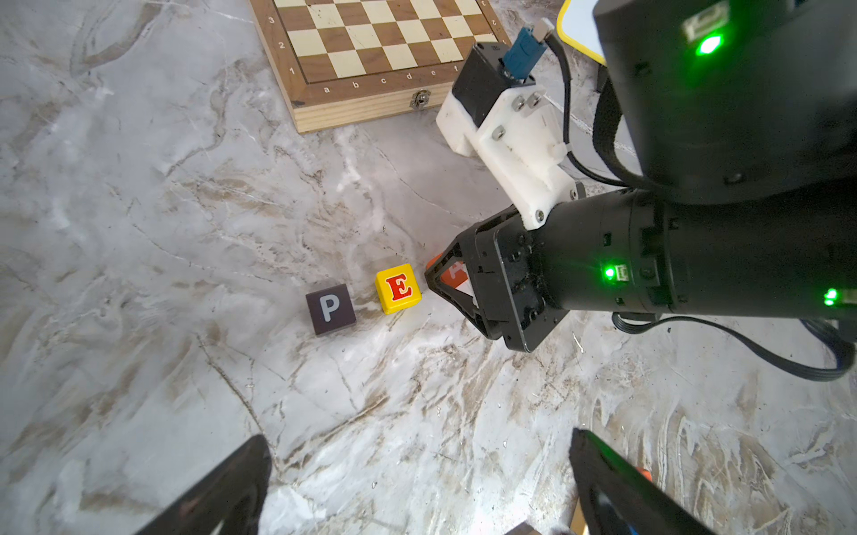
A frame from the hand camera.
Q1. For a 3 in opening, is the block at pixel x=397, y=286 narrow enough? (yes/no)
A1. Yes

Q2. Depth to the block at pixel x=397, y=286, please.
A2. 9 in

